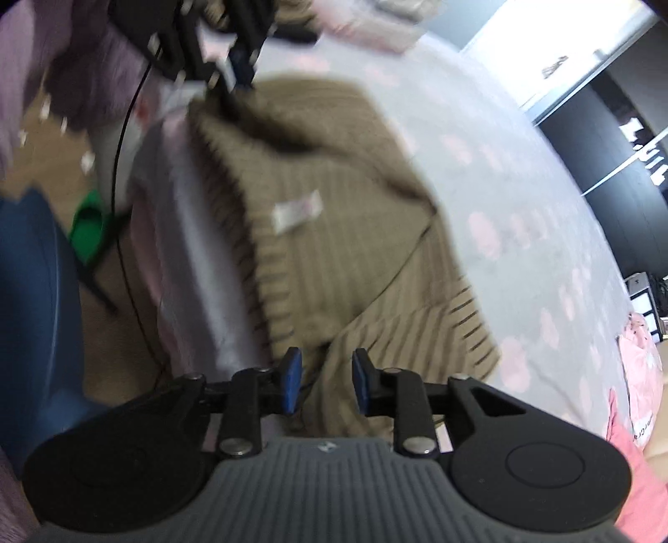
[request] I need to know: is the spot at column 406, row 402 nearer the camera than the spot at column 516, row 454 is? True or false?
[reply] false
[request] What's the z-distance of the spot at column 459, row 321 from the camera (cm)? Number only.
[reply] 23.8
[request] I need the actual distance from the spot at column 516, row 454 to the spot at column 292, row 306, not the on-screen one. Use cm. Number only.
[reply] 15.5
[request] Check: the spot at column 247, row 361 nearer than 34 centimetres to camera? True or false?
[reply] true
[request] is the camera less than 9 centimetres away from the spot at column 300, row 168
True or false?
[reply] false
[request] how far away is the spot at column 292, row 306 from the camera in this shot
Use cm. Number only.
[reply] 18.9
